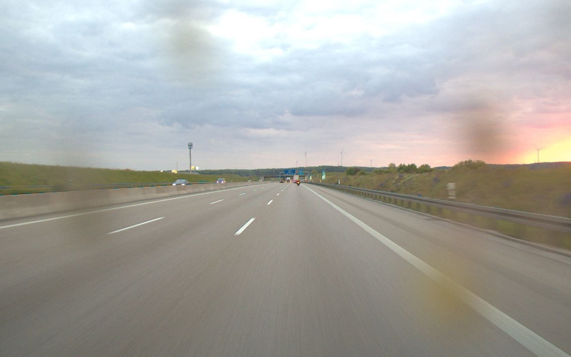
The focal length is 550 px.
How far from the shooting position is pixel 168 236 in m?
14.5

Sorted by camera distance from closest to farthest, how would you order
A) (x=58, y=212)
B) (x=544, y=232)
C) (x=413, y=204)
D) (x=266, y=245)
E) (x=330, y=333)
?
(x=330, y=333) → (x=266, y=245) → (x=544, y=232) → (x=58, y=212) → (x=413, y=204)

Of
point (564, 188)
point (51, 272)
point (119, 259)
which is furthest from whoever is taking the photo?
point (564, 188)

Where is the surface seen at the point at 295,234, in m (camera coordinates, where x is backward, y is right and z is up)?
(-15.00, 0.27, -1.46)

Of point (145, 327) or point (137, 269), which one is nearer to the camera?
point (145, 327)

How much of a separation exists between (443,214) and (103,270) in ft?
51.1

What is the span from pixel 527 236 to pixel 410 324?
31.0 feet

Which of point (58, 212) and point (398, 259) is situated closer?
point (398, 259)

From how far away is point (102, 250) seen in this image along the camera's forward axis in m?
11.8

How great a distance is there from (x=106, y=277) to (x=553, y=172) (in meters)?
18.3

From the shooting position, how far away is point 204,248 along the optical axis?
1219 centimetres

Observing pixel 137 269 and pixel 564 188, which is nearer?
pixel 137 269

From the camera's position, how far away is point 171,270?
912 centimetres

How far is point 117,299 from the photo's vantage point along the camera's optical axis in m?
7.06

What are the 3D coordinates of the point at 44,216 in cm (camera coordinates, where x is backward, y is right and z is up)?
(-2120, -915, -139)

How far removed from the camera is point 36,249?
1191 cm

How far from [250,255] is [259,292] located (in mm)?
3703

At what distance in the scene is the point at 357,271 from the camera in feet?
29.9

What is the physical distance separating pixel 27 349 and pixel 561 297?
634 centimetres

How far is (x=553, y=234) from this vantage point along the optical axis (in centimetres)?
1287

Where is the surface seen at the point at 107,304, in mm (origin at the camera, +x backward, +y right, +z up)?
(-6770, -2168, -1462)

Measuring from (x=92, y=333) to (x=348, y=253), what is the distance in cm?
657

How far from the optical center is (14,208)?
20.0m
